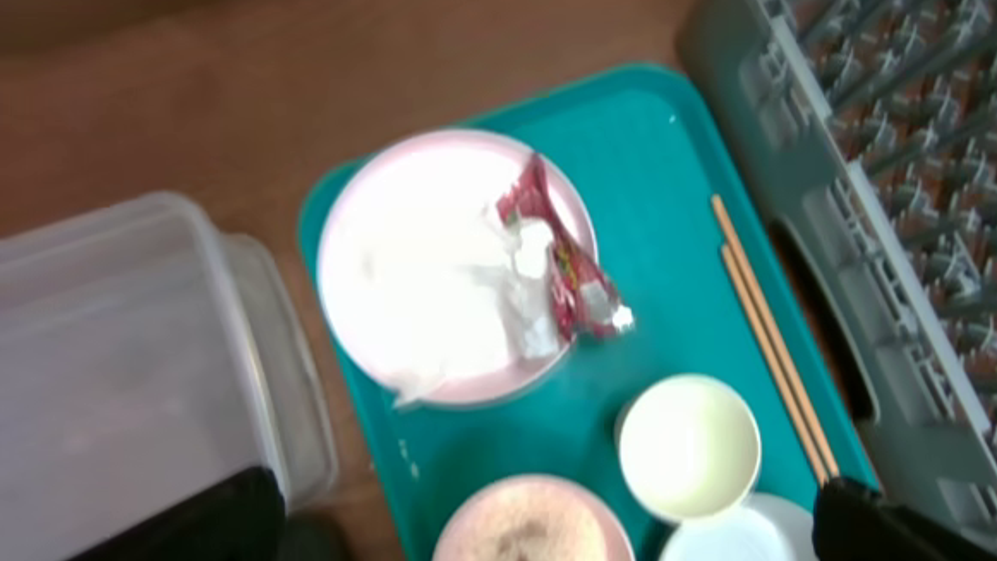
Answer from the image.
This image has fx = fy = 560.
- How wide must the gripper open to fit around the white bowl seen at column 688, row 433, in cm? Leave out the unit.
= 7.7
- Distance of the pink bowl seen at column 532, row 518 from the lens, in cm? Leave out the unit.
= 36.3
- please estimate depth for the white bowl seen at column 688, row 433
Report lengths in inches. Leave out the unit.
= 12.0
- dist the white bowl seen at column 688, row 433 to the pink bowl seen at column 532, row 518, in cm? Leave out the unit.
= 12.6
